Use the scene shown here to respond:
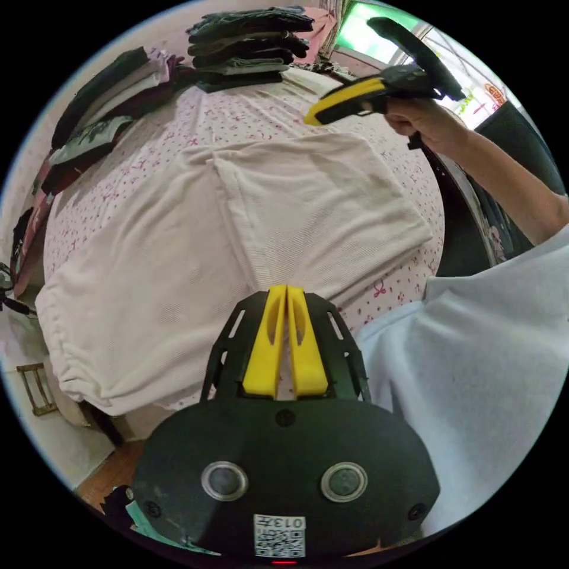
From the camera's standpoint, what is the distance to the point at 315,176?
0.616ft

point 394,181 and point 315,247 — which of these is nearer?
point 315,247

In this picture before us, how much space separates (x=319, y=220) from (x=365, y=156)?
186 mm

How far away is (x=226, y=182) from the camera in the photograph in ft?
0.541

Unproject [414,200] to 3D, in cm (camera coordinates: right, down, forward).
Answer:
(23.4, -16.2, 22.7)

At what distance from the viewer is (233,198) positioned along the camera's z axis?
6.44 inches

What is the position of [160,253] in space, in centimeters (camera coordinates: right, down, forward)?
(-13.4, -3.7, 14.5)

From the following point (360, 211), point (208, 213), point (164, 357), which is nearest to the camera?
point (164, 357)

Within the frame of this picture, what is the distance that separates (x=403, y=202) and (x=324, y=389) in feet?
0.960

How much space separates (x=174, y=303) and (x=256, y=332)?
111mm

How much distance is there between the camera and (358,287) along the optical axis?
0.576 ft

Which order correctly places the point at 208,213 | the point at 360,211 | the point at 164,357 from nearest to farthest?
the point at 164,357
the point at 208,213
the point at 360,211

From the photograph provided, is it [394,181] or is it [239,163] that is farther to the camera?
[394,181]

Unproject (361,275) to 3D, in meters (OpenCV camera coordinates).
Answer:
(0.082, -0.015, 0.175)

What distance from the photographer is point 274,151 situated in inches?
7.31

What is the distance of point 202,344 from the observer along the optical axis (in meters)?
0.136

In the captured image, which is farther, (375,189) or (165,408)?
(375,189)

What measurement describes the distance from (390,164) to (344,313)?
30.5 centimetres

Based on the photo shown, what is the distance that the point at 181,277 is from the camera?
14.6cm

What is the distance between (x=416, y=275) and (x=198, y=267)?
27.9cm

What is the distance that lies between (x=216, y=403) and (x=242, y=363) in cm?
2.2

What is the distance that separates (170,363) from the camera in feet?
0.416

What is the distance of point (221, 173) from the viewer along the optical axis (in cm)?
16.3
